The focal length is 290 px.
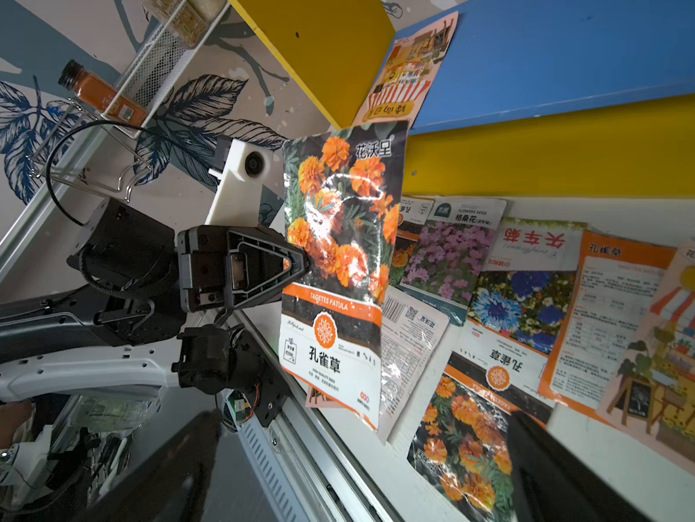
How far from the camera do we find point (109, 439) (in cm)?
80.2

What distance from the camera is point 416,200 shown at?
0.490 meters

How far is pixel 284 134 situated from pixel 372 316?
713 millimetres

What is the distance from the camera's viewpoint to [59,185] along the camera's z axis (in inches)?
21.08

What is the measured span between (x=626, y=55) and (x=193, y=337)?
1.962ft

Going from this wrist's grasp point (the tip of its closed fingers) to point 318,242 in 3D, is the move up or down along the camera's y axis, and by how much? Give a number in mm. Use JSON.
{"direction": "up", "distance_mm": 62}

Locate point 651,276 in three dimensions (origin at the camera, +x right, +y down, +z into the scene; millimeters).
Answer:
(295, 14, 272)

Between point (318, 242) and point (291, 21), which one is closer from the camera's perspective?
point (318, 242)

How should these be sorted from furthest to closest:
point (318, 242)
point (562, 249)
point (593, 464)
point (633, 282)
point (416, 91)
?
1. point (416, 91)
2. point (562, 249)
3. point (633, 282)
4. point (593, 464)
5. point (318, 242)

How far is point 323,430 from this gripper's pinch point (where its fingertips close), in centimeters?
38.9

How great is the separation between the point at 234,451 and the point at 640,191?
2.232 ft

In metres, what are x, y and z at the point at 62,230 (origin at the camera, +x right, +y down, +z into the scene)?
(-0.550, -0.056, 0.588)

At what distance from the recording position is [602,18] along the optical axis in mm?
254

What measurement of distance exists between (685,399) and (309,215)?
33.6 centimetres

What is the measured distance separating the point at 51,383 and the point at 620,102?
674 millimetres

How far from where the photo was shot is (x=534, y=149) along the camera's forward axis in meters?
0.391

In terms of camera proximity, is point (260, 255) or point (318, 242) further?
point (260, 255)

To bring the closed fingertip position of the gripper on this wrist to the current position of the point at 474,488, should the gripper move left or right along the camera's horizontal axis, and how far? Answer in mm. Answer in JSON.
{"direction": "right", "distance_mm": 128}

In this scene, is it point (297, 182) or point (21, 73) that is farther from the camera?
point (21, 73)

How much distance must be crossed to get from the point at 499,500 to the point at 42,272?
824 millimetres

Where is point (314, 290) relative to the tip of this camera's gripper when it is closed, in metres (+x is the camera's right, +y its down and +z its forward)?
(-0.029, -0.029, 0.126)

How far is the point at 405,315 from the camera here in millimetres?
418

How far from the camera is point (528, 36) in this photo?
298 millimetres

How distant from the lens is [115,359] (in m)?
0.417

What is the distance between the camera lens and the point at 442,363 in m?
0.370

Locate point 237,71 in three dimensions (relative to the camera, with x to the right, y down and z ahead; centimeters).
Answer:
(-25.0, -40.4, 67.5)

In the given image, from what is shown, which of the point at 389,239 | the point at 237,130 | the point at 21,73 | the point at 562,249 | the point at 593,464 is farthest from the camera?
the point at 237,130
